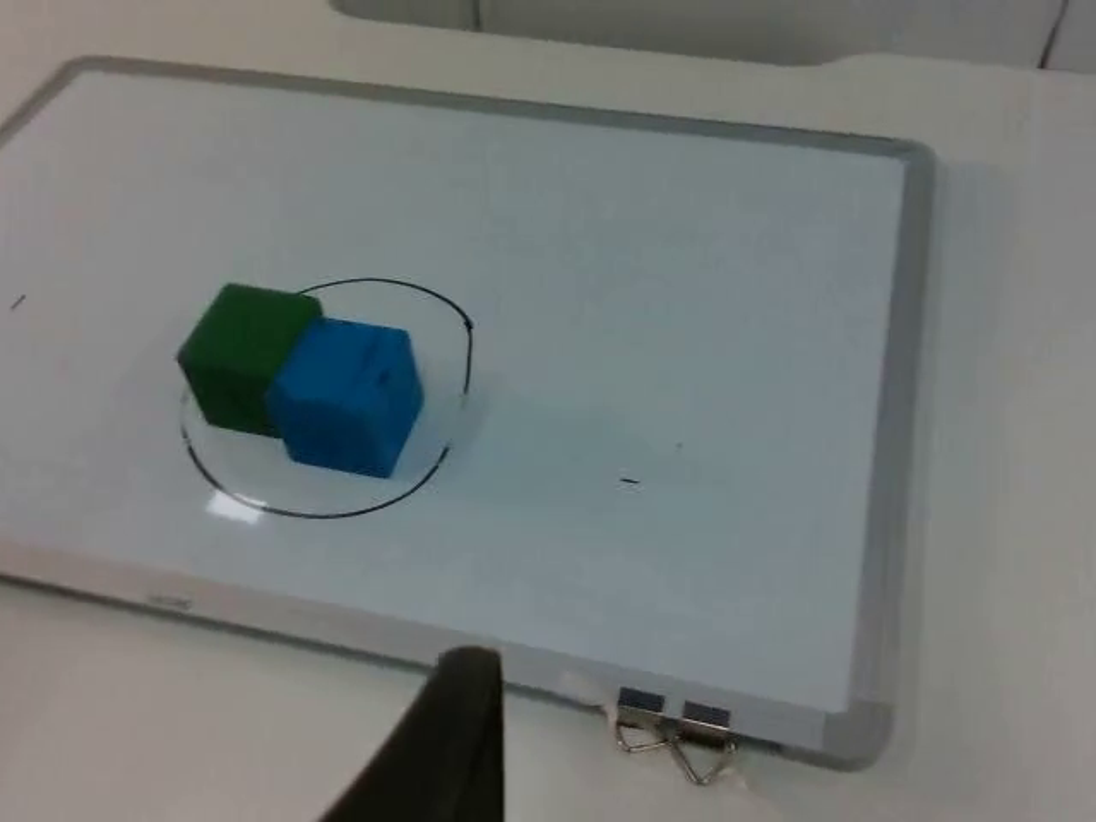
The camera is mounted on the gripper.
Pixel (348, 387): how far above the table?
5.5 cm
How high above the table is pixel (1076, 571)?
0.0 cm
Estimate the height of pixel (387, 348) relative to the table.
5.5 cm
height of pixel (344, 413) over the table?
5.0 cm
